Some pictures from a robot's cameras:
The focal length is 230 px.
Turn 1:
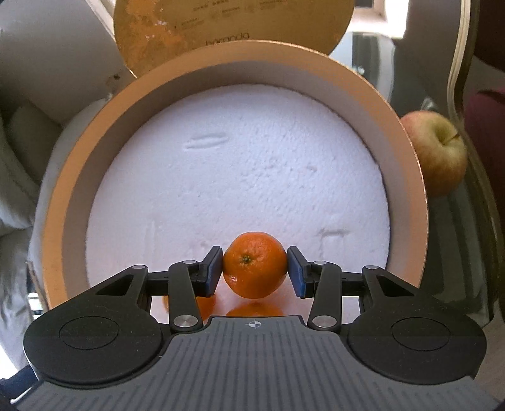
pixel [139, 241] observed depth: 20.8 centimeters
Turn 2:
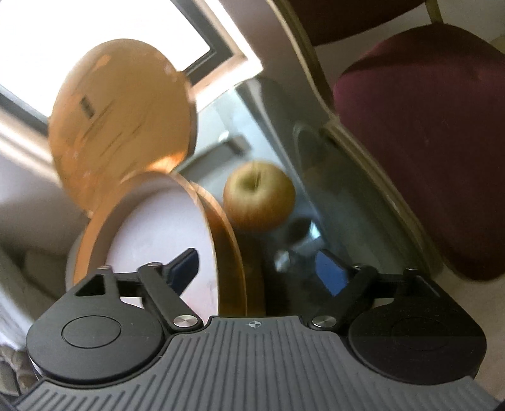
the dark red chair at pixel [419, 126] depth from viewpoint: 20.9 centimeters
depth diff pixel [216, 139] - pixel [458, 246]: 25.6 centimeters
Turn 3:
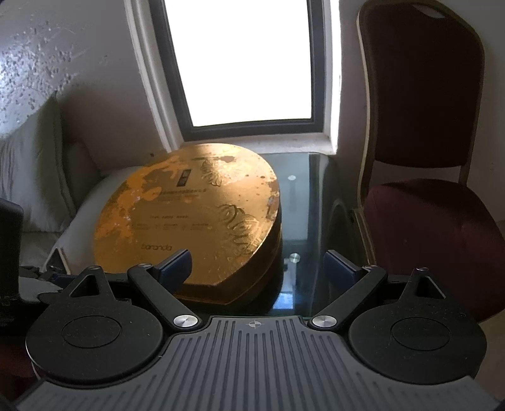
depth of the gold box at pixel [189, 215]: 38.4 centimeters
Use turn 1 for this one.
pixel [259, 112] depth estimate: 23.0 centimeters
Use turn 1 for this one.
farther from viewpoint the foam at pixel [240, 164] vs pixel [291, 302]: the foam at pixel [240, 164]
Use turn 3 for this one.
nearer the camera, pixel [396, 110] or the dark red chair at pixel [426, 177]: pixel [396, 110]
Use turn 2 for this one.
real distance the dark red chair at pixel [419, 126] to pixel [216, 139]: 33.3 centimeters
